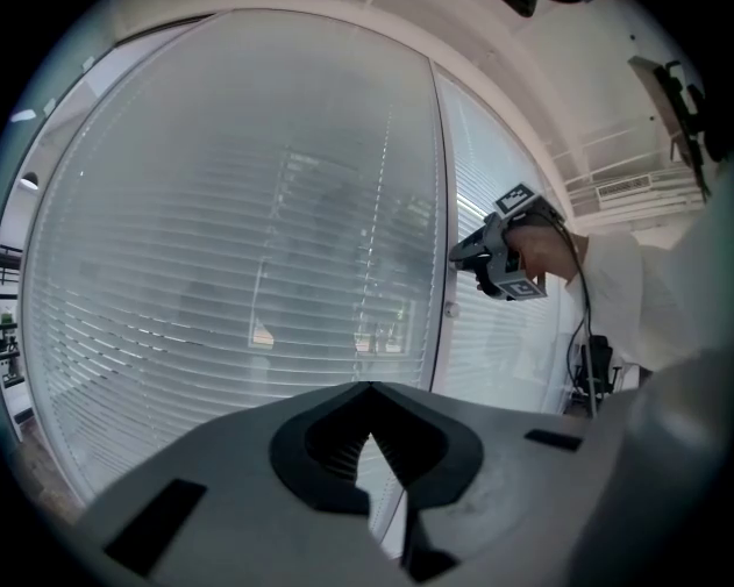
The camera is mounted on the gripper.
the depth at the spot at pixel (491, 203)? It's roughly 18.8 inches from the lens.
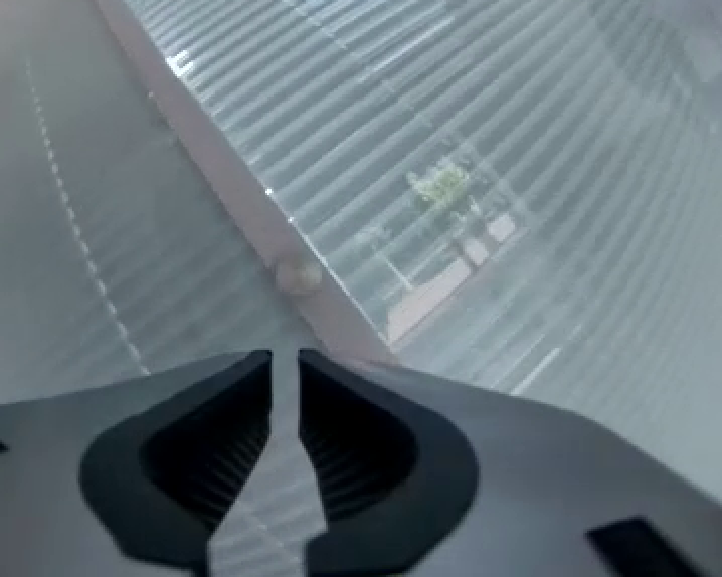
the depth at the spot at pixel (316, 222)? It's roughly 9.1 inches from the lens.
